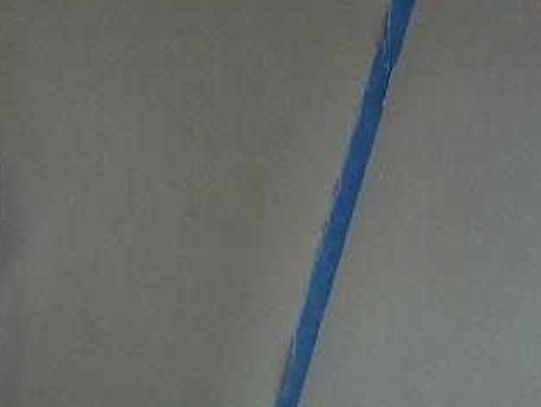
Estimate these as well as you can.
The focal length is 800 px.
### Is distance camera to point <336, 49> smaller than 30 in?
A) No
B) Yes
B

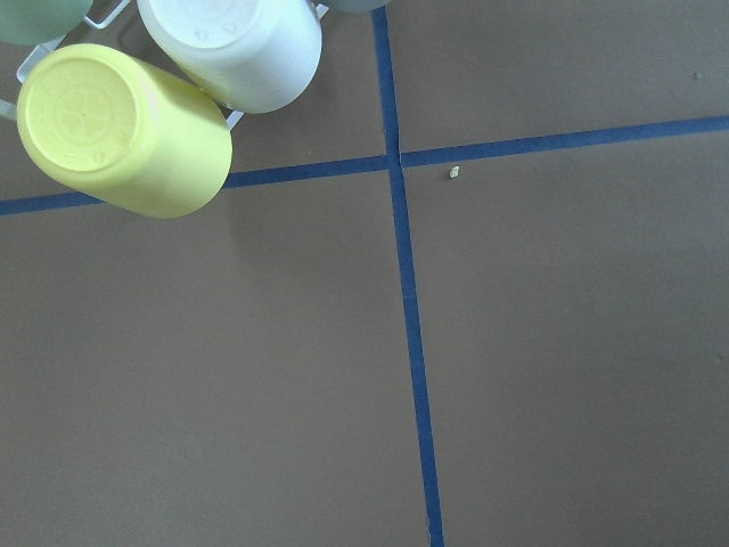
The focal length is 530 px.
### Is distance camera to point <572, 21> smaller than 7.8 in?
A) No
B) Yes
A

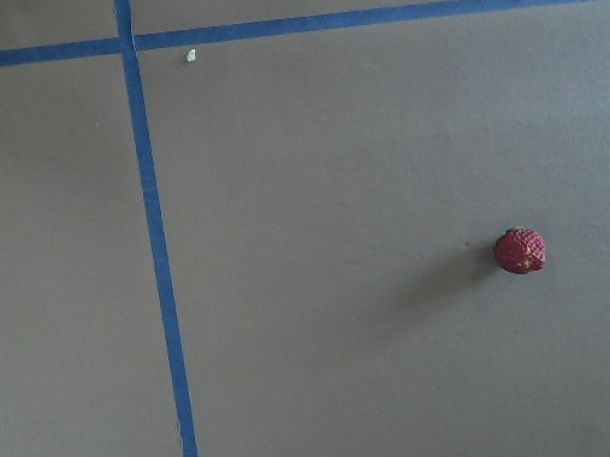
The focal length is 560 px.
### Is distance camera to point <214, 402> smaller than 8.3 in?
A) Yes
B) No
B

